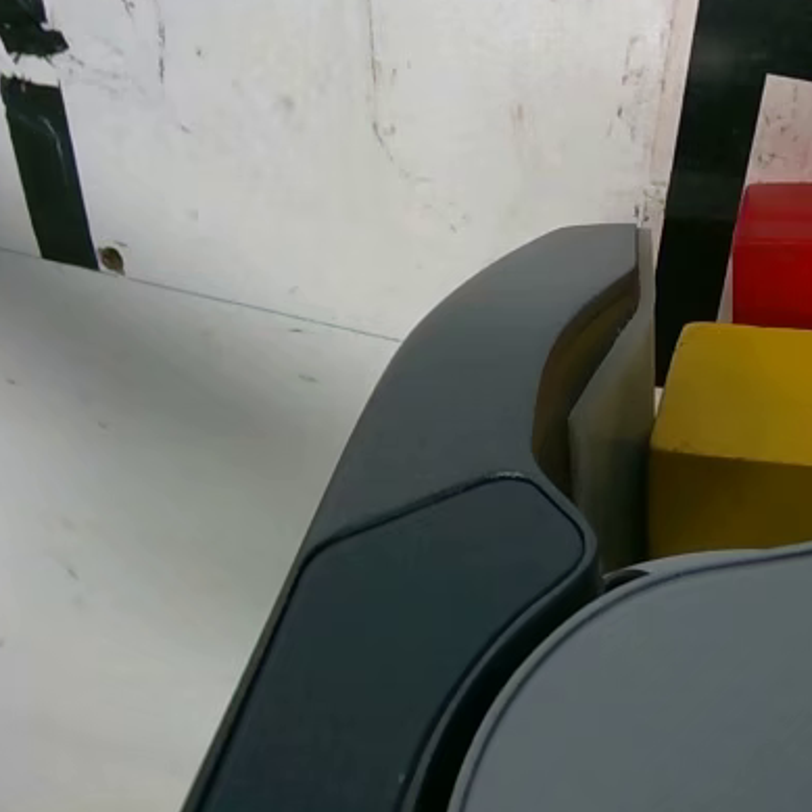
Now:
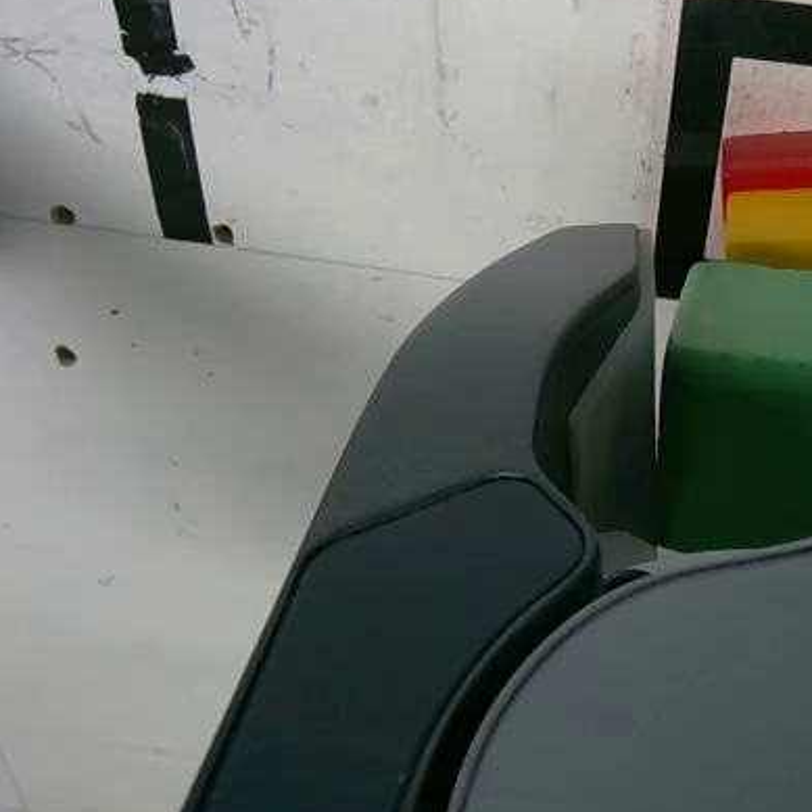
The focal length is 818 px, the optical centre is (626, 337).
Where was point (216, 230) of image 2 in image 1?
[102, 254]
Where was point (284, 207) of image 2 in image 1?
[183, 232]
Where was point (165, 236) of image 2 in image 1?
[43, 256]
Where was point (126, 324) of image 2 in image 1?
[4, 357]
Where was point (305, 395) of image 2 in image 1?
[214, 460]
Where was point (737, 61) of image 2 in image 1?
[773, 80]
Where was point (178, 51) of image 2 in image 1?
[47, 24]
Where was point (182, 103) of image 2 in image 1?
[55, 92]
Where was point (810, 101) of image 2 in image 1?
out of view
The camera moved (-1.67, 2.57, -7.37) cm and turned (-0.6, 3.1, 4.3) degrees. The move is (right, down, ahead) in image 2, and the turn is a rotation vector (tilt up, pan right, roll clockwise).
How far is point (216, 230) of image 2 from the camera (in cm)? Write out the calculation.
In image 1: (102, 254)
Lens distortion: small
Corrected for the turn = (102, 254) rotated by (0.6, -3.1, -4.3) degrees = (31, 285)
Parallax in x = 31 - 216 = -185 px
Pixels from centre = 31 - 626 = -595 px
Depth = (focal length × move right - pixels from centre × move ahead) / parallax = (818 × (-1.67) - (-595) × (-7.37)) / (-185) = (-1366.06 - 4385.15) / (-185) = -5751.21 / (-185) = 31.1 cm
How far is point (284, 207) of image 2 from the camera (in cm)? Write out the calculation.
In image 1: (183, 232)
Lens distortion: small
Corrected for the turn = (183, 232) rotated by (0.6, -3.1, -4.3) degrees = (116, 256)
Parallax in x = 116 - 284 = -168 px
Pixels from centre = 116 - 626 = -510 px
Depth = (focal length × move right - pixels from centre × move ahead) / parallax = (818 × (-1.67) - (-510) × (-7.37)) / (-168) = (-1366.06 - 3758.7) / (-168) = -5124.76 / (-168) = 30.5 cm
